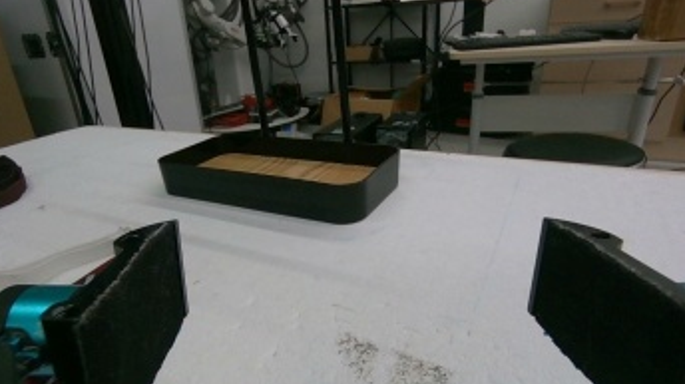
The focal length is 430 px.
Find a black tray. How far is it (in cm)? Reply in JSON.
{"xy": [307, 199], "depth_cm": 30.9}
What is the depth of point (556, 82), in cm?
205.8
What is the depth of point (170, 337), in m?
0.093
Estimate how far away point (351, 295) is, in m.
0.229
